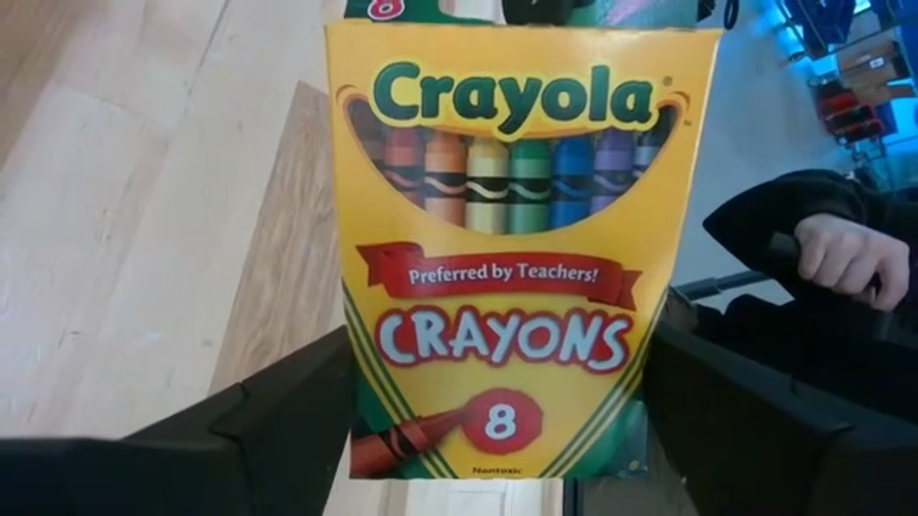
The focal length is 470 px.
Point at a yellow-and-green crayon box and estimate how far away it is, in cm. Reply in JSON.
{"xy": [518, 129], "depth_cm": 8.3}
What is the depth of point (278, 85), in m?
0.24
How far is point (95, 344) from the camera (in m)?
0.17
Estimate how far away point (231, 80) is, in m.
0.23
